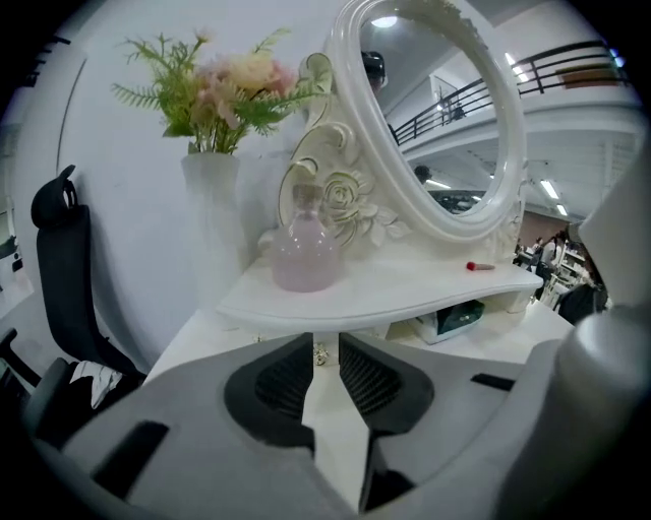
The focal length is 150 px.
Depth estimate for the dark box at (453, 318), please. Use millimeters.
approximately 196 millimeters
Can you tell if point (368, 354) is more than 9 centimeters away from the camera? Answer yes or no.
no
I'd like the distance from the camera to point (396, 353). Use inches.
approximately 2.5 inches
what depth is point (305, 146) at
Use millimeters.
approximately 185 millimeters
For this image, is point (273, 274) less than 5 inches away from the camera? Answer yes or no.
no
